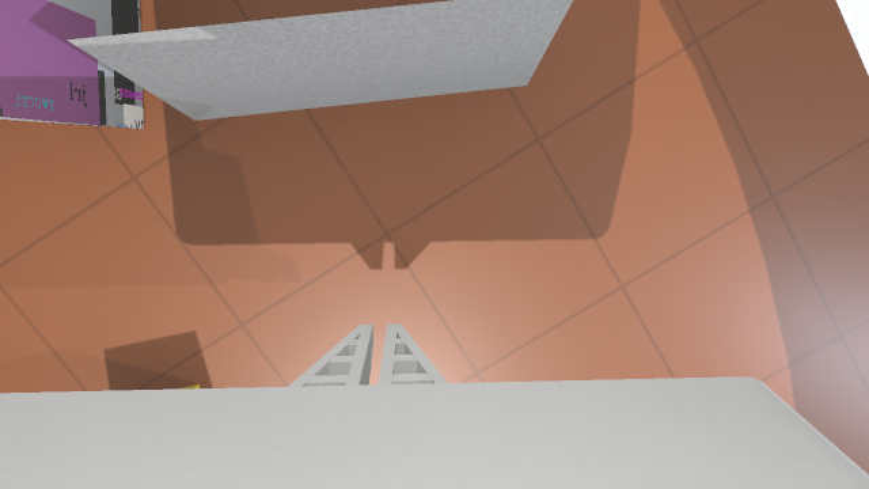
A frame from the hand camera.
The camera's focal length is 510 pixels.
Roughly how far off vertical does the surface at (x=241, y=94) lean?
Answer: 13°.
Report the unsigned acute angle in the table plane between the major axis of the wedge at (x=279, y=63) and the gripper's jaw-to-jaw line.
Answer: 6°.
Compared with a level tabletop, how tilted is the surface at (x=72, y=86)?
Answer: 90°.
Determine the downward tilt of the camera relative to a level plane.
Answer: 80°.
